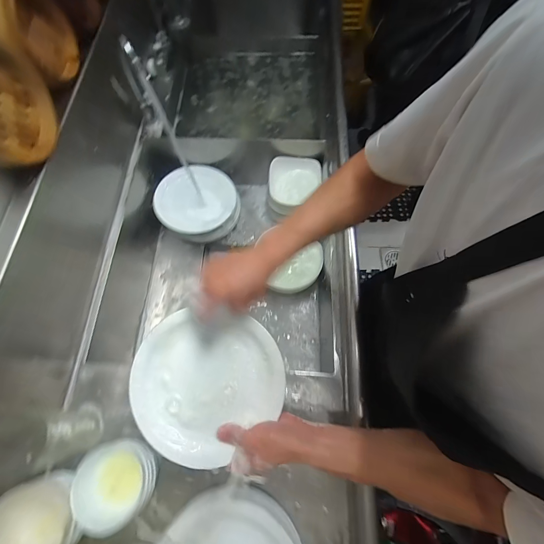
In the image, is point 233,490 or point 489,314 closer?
point 489,314

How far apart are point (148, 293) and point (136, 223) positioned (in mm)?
208

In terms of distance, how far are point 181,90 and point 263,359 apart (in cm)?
91.6

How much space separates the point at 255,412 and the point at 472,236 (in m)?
0.366

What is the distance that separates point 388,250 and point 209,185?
1.069 metres

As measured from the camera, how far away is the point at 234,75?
100.1 centimetres

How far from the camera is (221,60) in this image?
1025 mm

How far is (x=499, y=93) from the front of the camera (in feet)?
0.544

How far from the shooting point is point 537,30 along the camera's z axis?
14.1 centimetres

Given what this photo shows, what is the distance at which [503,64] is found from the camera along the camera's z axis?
15.9cm

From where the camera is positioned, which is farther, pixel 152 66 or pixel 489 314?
pixel 152 66

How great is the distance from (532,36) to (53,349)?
0.771 metres

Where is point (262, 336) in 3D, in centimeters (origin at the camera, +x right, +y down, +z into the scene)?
(-1.5, 10.0, 44.3)

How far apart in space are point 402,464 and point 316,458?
4.02 inches

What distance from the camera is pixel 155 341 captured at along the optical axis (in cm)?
44.1

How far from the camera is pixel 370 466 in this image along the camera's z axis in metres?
0.349

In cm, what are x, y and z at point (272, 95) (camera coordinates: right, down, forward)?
(0.2, -58.6, 95.3)

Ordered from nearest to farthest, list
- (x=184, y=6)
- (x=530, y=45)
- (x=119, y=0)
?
(x=530, y=45), (x=119, y=0), (x=184, y=6)

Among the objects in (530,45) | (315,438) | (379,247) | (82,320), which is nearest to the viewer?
(530,45)

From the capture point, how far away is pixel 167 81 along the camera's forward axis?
2.916ft

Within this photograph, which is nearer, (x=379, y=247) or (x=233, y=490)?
(x=233, y=490)

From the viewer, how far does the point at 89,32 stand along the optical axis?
65.1 cm

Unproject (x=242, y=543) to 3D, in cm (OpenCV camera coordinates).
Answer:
(-4.4, 40.5, 42.8)
